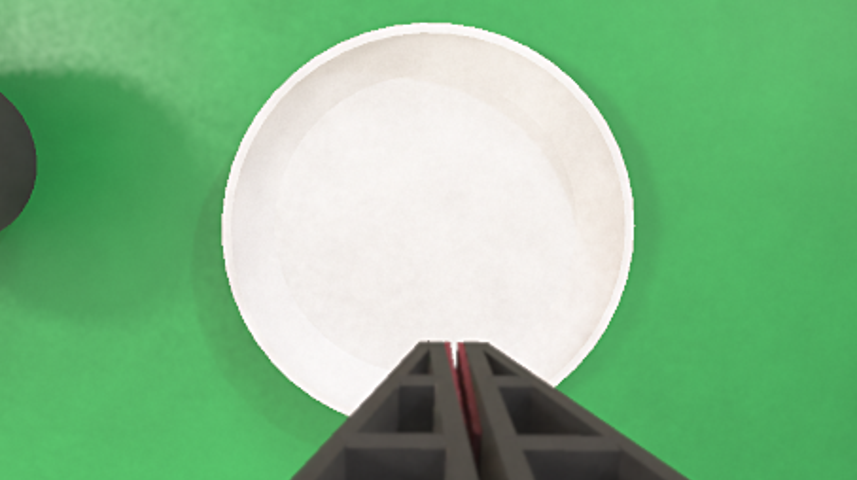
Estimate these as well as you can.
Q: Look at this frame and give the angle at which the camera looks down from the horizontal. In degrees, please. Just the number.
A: 80
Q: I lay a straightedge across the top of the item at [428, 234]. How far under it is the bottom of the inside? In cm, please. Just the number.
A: 1.5
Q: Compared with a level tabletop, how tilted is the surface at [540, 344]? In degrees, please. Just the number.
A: 38
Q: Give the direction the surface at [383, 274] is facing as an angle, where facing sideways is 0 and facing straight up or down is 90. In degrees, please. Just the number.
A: 90
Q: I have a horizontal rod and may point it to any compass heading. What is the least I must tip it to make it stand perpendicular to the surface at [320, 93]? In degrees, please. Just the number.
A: 50
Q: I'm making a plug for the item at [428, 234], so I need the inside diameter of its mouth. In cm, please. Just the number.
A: 14.1
